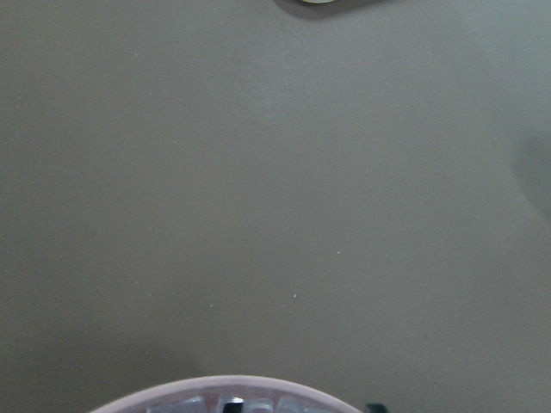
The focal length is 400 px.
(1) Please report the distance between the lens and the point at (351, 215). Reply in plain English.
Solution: About 27.5 centimetres from the camera.
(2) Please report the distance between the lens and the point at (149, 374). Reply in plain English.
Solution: About 22.1 centimetres from the camera.
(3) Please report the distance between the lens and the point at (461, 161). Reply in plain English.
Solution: About 30.7 centimetres from the camera.
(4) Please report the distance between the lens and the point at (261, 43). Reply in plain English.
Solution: About 30.2 centimetres from the camera.
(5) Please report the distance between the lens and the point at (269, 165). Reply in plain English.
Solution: About 27.3 centimetres from the camera.
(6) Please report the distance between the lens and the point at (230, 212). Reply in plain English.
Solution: About 25.8 centimetres from the camera.
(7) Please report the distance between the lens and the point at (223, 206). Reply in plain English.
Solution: Approximately 25.8 centimetres.
